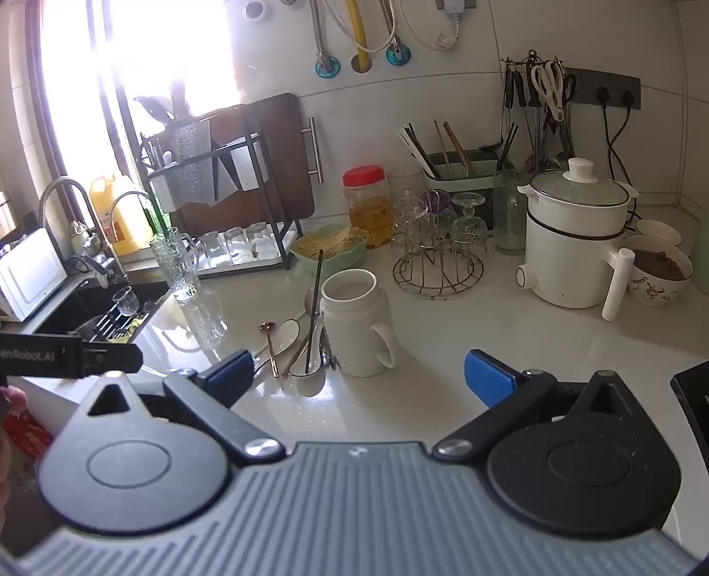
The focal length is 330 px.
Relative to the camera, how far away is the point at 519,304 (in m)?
0.48

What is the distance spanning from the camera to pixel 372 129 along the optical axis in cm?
69.5

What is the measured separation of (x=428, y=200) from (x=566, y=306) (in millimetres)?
296

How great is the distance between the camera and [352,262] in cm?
63.8

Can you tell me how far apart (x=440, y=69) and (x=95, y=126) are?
1183 millimetres

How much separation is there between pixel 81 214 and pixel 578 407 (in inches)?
62.59

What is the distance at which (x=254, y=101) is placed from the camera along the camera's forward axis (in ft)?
2.24

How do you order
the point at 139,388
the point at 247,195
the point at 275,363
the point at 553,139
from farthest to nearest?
the point at 247,195
the point at 553,139
the point at 275,363
the point at 139,388

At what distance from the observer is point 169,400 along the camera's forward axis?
7.3cm

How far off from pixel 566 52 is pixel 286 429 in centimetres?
92.8

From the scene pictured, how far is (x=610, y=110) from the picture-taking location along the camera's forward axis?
56.1 cm

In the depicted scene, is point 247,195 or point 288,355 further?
point 247,195

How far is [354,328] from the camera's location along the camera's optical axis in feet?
1.25

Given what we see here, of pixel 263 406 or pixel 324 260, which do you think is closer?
pixel 263 406

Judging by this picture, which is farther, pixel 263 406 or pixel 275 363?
pixel 275 363

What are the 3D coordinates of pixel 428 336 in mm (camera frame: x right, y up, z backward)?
(103, -93, -469)

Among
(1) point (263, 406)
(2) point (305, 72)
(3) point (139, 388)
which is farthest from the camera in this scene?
(2) point (305, 72)

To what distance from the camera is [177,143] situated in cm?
58.6

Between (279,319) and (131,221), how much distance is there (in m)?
0.77

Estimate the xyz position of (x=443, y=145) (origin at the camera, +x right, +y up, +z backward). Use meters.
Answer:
(0.187, 0.279, -0.664)

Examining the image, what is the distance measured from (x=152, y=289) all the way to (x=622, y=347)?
1.10m

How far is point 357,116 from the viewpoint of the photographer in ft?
2.24

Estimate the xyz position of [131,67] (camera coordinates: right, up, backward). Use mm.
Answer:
(-697, 631, -675)
